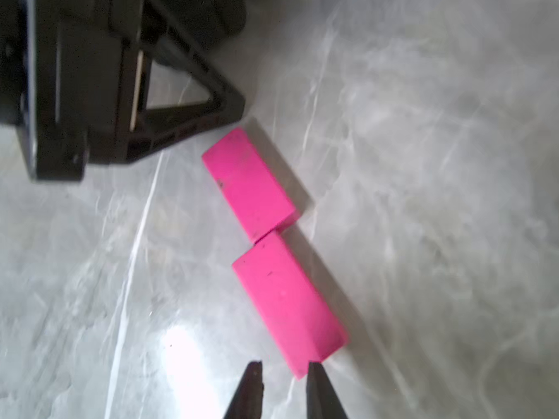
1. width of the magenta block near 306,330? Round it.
3 cm, roughly.
